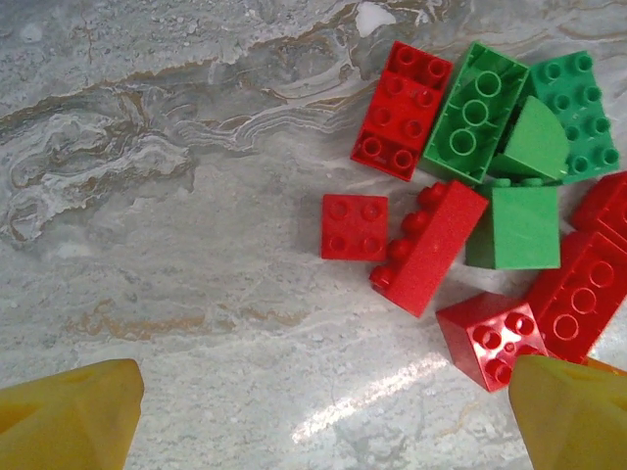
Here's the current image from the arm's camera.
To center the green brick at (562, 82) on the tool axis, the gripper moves 12.0 centimetres right and 5.9 centimetres up.
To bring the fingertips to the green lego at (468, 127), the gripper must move 7.2 centimetres right, 3.8 centimetres up and 12.6 centimetres forward.
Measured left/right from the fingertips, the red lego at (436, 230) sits 5.2 centimetres right.
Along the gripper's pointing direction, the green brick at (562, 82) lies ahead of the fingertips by 13.9 centimetres.
